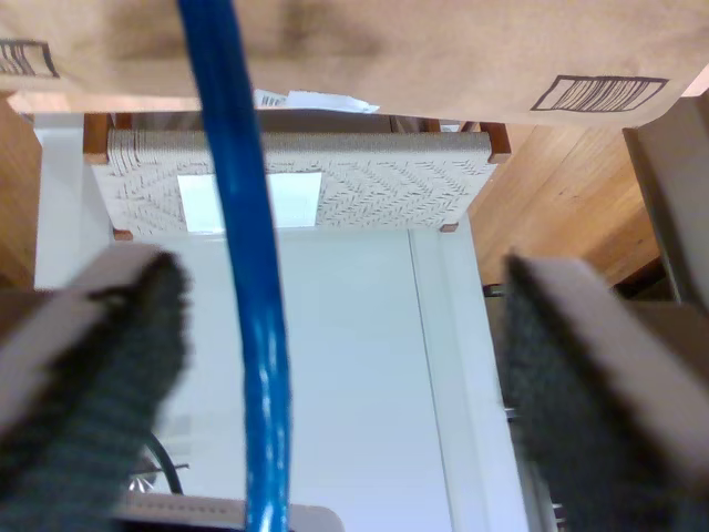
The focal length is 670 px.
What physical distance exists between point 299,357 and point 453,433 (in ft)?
1.426

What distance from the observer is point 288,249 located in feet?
6.088

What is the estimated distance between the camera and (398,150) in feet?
5.170

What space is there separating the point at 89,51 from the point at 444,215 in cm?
158.2

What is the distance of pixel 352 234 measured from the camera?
1924mm

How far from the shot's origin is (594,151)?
8.615 feet

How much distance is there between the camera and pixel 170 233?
1.802 metres

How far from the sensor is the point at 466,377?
1.780m

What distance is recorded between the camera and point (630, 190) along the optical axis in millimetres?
2970

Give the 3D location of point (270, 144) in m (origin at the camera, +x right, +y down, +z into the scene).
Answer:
(-0.205, -0.266, 1.511)

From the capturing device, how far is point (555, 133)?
2490 mm

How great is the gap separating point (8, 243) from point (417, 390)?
187.2cm

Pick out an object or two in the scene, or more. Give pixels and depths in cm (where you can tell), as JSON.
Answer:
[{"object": "woven seat", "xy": [377, 183], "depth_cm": 169.7}, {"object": "cable", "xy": [249, 278]}]

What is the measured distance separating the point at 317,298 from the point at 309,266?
0.098 metres

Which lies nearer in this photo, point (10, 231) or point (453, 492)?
point (453, 492)

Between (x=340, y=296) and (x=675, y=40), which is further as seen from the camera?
(x=340, y=296)

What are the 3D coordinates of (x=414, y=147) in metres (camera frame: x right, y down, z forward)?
(0.123, -0.272, 1.587)

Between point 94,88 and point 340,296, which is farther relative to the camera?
point 340,296
